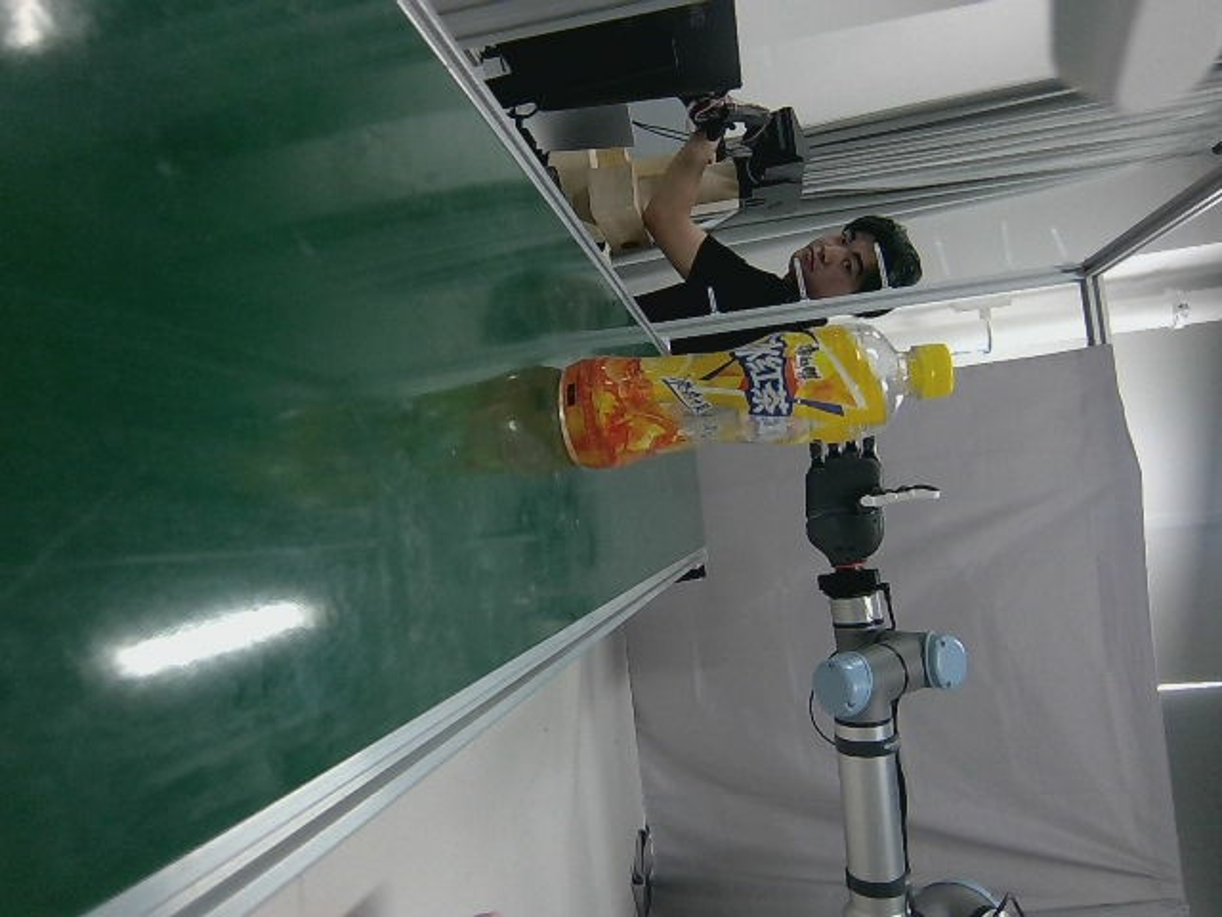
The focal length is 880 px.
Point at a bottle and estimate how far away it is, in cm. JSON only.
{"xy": [829, 383], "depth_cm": 51.3}
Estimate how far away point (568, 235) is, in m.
0.563
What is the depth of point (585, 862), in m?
1.186
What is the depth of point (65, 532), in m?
0.139
